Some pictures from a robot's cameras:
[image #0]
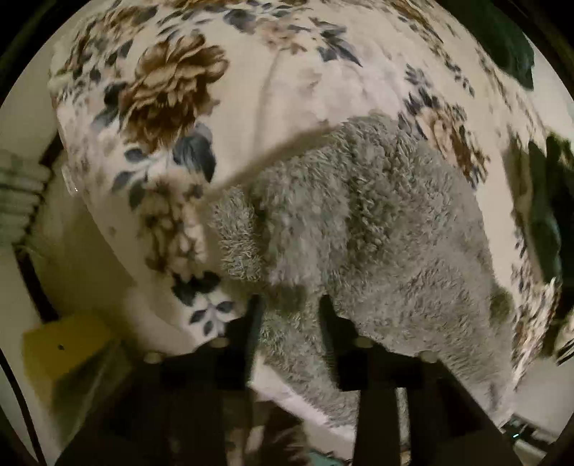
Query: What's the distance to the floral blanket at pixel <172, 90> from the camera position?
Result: 155 millimetres
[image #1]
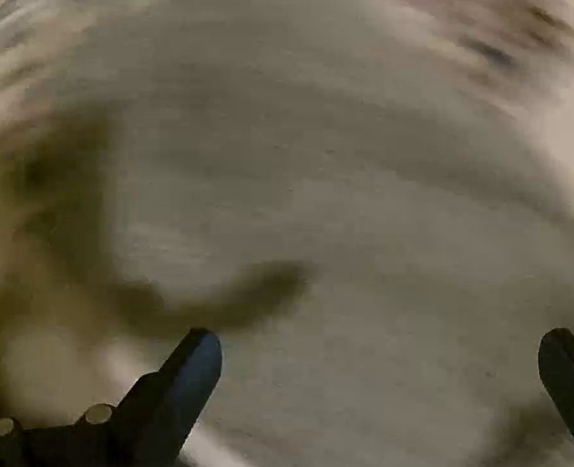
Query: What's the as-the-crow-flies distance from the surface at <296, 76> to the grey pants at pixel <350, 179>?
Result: 58 millimetres
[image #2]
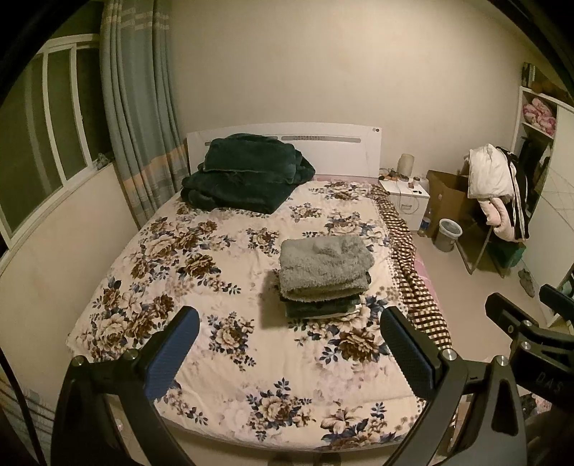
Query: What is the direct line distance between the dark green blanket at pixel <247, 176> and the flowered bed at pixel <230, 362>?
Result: 1167 millimetres
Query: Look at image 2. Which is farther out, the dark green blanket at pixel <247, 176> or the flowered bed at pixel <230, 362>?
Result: The dark green blanket
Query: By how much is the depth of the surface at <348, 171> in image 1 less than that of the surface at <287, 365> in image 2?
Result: 462 millimetres
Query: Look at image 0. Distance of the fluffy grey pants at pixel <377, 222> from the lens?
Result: 173 millimetres
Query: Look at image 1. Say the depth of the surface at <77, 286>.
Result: 198 millimetres
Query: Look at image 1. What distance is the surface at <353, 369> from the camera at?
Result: 194 millimetres
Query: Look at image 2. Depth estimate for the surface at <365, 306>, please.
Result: 818 millimetres
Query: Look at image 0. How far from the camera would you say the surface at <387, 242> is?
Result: 173 millimetres
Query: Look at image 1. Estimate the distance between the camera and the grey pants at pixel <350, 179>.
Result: 190 millimetres
